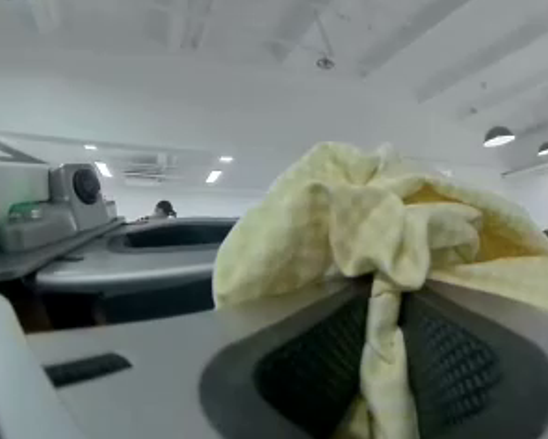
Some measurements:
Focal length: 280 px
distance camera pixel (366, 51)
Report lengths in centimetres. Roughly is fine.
about 340cm
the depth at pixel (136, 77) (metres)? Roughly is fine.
about 3.00m
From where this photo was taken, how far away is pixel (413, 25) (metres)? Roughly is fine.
about 2.68m
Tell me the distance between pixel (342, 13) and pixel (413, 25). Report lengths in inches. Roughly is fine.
about 40in
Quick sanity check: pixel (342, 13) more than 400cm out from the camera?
no
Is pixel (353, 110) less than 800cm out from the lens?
yes
